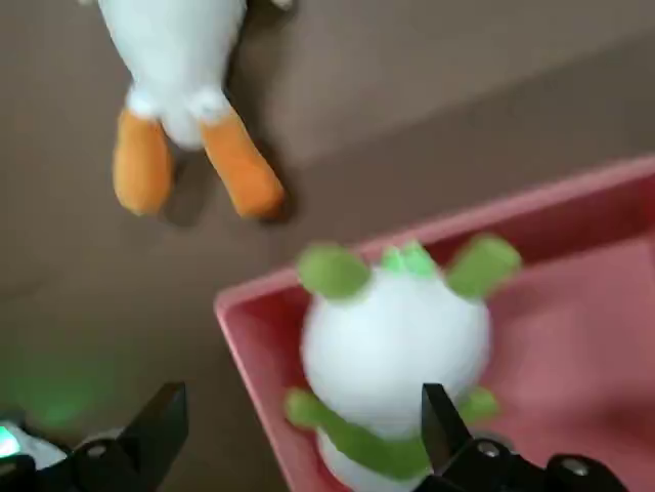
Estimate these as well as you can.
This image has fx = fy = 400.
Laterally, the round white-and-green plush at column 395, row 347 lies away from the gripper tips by 4.3 centimeters right.
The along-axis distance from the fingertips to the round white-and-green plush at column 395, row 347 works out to 5.2 centimeters.
